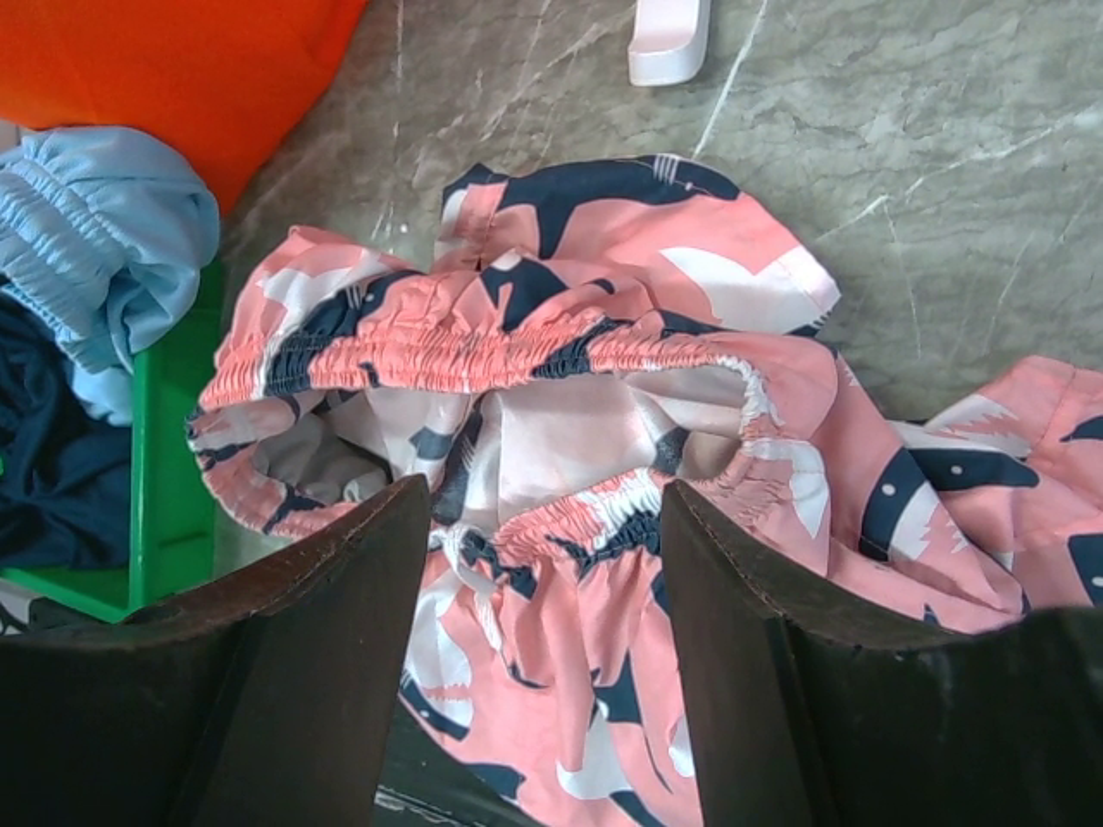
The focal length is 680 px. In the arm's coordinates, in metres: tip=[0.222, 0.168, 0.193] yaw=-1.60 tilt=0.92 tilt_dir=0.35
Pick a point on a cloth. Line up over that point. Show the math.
Cloth: pixel (592, 348)
Spot straight below the gripper: (690, 447)
Offset right in the picture ≈ -0.018 m
Offset up in the picture ≈ 0.035 m
Picture right, in the arm's axes = (cos(yaw), sin(yaw)) = (cos(-1.60), sin(-1.60)) = (-0.029, -1.000)
Picture up, in the arm's axes = (-sin(yaw), cos(yaw)) = (1.000, -0.029)
Move = offset right × picture right + offset up × picture up = -0.018 × (-0.029, -1.000) + 0.035 × (1.000, -0.029) = (0.036, 0.017) m
New position = tip + move = (0.222, 0.168) + (0.036, 0.017) = (0.258, 0.185) m
Distance to move = √(0.036² + 0.017²) = 0.040 m
Lined up before the move (within 0.02 m)? 0.040 ≥ 0.02, so no
